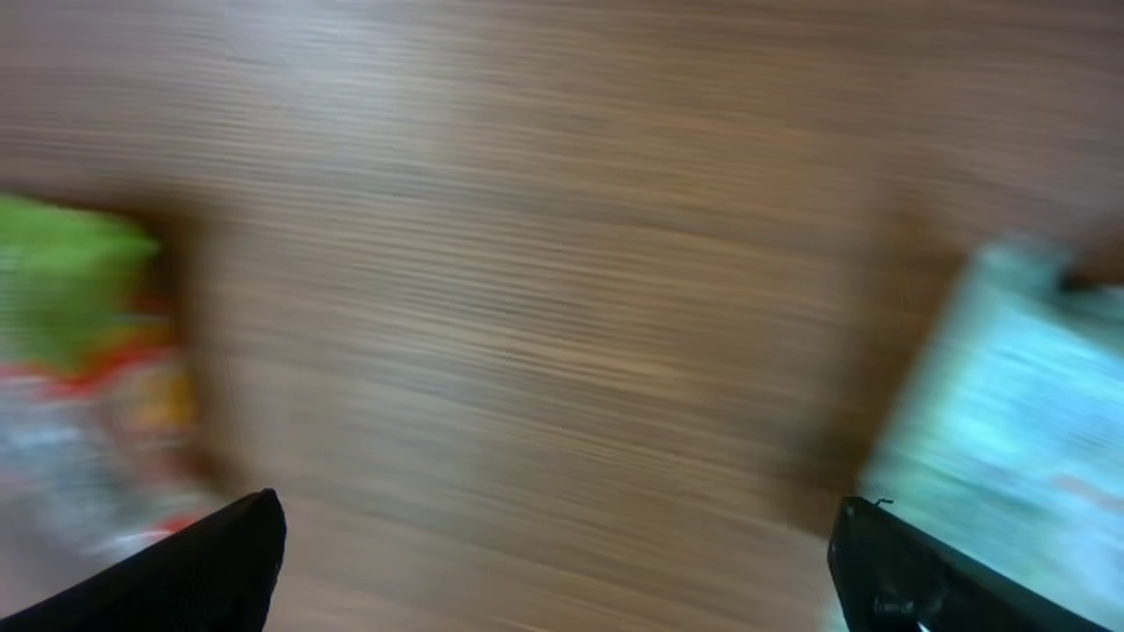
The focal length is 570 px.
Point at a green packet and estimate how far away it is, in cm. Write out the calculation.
Position in the image: (76, 253)
Endpoints: (49, 371), (80, 211)
Size in pixels = √((80 − 49)² + (371 − 211)²) = 163 px
Actual size ≈ 5.6 cm
Depth = focal length × actual size ÷ size in pixels = 570 × 5.6 ÷ 163 = 19.6 cm
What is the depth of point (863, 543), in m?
0.085
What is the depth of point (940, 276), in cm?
14.3
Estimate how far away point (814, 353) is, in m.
0.160
